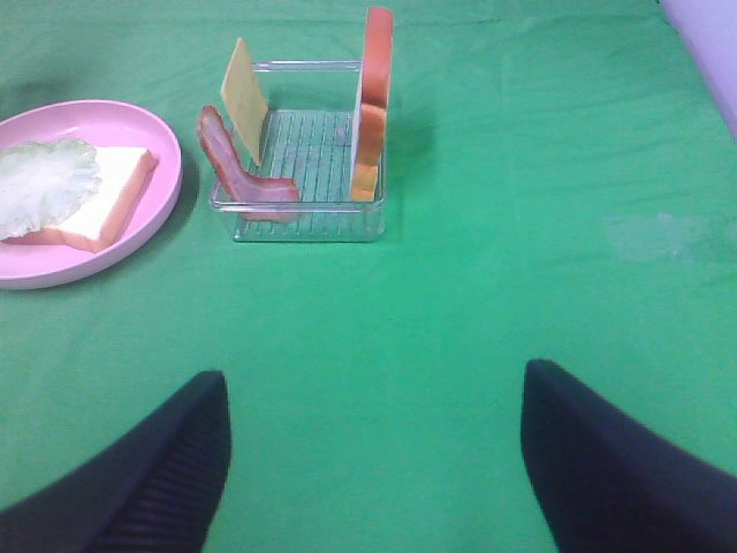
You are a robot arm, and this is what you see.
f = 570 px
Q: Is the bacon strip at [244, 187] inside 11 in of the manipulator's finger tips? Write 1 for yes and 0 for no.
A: 0
